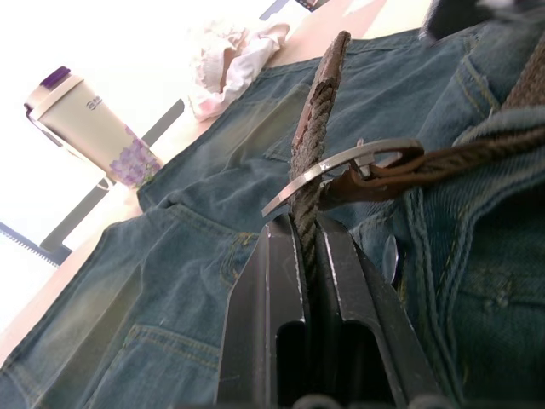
The distance between the camera and the braided belt at column 317, row 145 comes out to 9.3 centimeters.
From the lens, the buckle at column 312, row 174 is about 8.4 centimeters away.
The vector from the braided belt at column 317, row 145 to the buckle at column 312, row 174 has a length of 1.3 centimeters.
Checking pixel column 162, row 287 against pixel column 140, row 364, the farther from the camera turns out to be pixel column 162, row 287.
Pixel column 164, row 108 appears at a camera distance of 77.6 centimeters.
The camera is separated from pixel column 237, row 192 by 27.8 centimeters.
Pixel column 466, row 192 sits 9.9 centimeters from the camera.
The depth of pixel column 530, row 266 is 9.7 centimeters.
